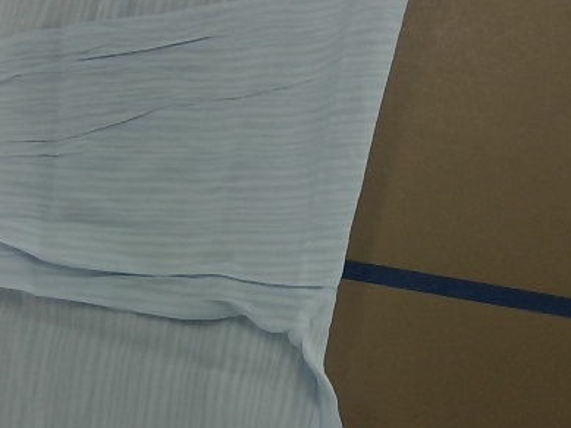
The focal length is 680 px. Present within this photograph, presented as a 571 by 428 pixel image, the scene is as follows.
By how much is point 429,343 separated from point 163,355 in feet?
0.435

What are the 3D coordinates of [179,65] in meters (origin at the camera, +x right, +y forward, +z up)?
(-0.055, 0.355, 0.078)

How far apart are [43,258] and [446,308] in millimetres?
204

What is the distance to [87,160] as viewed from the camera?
0.347m

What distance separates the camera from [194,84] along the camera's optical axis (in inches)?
13.93

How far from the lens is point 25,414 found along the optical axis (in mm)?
329

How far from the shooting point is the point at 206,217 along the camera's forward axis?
342mm

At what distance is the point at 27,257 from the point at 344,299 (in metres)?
0.160

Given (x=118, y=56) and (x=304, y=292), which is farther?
(x=118, y=56)

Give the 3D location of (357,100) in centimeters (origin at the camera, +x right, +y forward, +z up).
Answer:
(3.6, 34.2, 5.7)

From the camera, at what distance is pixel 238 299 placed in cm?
33.3

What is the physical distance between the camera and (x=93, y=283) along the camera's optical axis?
13.28 inches

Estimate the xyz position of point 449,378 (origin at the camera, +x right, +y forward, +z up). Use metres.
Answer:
(0.082, 0.340, -0.082)

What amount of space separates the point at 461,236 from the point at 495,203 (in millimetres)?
25

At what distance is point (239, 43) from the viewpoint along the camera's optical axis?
0.356 metres

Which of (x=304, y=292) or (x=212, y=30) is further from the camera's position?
(x=212, y=30)

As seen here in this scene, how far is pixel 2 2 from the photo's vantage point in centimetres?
35.7

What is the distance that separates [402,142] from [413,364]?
0.113 meters

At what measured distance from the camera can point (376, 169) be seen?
0.352m

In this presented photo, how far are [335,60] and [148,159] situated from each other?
0.109m

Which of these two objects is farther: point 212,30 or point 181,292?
point 212,30
